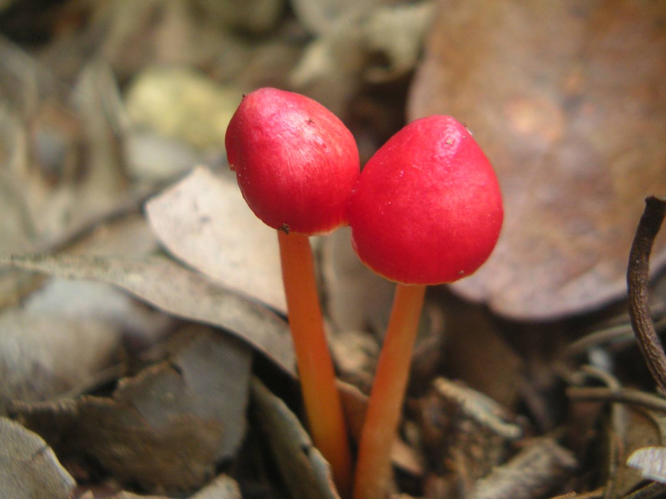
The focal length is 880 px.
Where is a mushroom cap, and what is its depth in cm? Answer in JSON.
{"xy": [426, 205], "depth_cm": 7.3}
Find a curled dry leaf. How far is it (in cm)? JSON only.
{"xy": [160, 416], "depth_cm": 8.4}
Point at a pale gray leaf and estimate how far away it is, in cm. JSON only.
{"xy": [219, 235], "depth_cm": 9.8}
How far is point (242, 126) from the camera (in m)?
0.074
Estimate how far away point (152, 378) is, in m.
0.084
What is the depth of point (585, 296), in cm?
10.0
